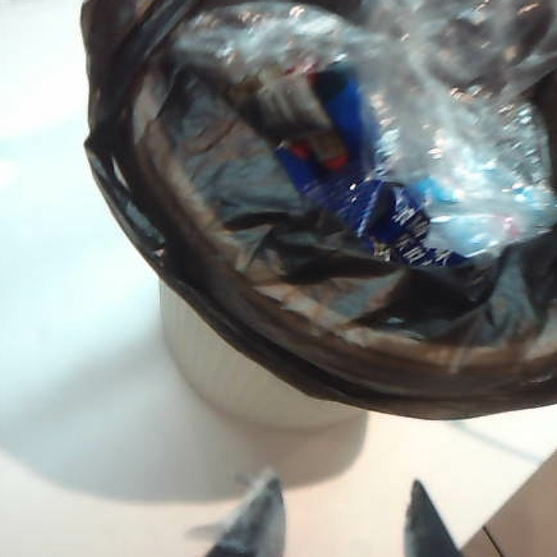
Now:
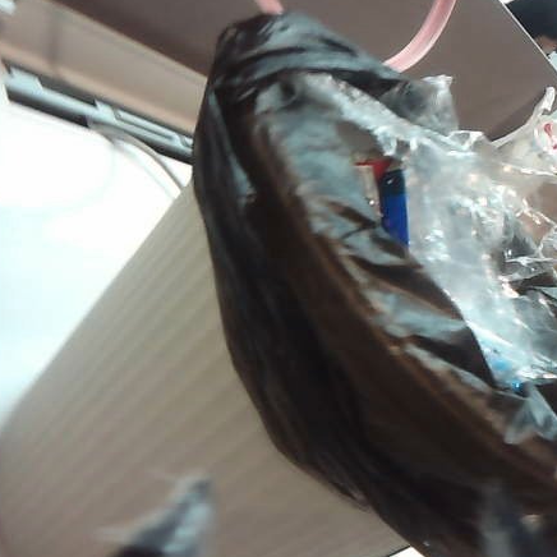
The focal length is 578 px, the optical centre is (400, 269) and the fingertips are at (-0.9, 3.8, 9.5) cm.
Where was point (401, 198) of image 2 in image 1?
[347, 90]
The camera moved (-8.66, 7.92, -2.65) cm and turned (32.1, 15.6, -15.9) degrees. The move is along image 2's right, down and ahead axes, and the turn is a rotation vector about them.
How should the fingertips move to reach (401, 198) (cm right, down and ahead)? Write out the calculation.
Same point in image 1: (347, 90)
Lens distortion: small
With the camera's turn undone = (347, 90) rotated by (-32.1, -15.6, 15.9) degrees = (188, 388)
Parallax in x = 188 - 401 = -213 px
Pixels from centre = 188 - 400 = -212 px
Depth = (focal length × move right - pixels from centre × move ahead) / parallax = (578 × (-8.66) - (-212) × (-2.65)) / (-213) = (-5005.48 - 561.8) / (-213) = -5567.28 / (-213) = 26.1 cm
Right of the camera = (x - centre x) × depth / focal length = (401 - 400) × 26.1 / 578 = 0.0 cm
Down from the camera = (y - centre y) × depth / focal length = (198 - 269) × 26.1 / 578 = -3.2 cm
From the fingertips = (right, down, depth) - fingertips = (0.0, -3.2, 26.1) - (-0.9, 3.8, 9.5) = (0.9, -7.0, 16.6) cm
Is that point where the fingertips would close? no
